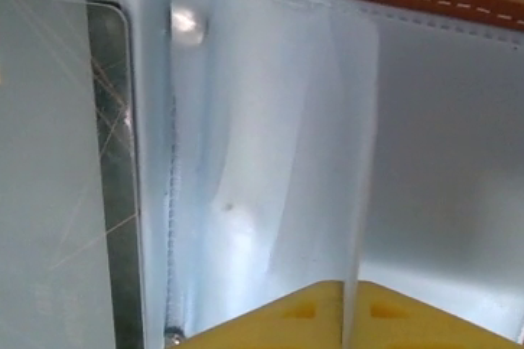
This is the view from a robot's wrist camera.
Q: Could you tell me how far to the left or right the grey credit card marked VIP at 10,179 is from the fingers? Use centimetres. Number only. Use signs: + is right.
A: -6.2
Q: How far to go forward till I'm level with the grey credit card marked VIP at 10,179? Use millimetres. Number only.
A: 19
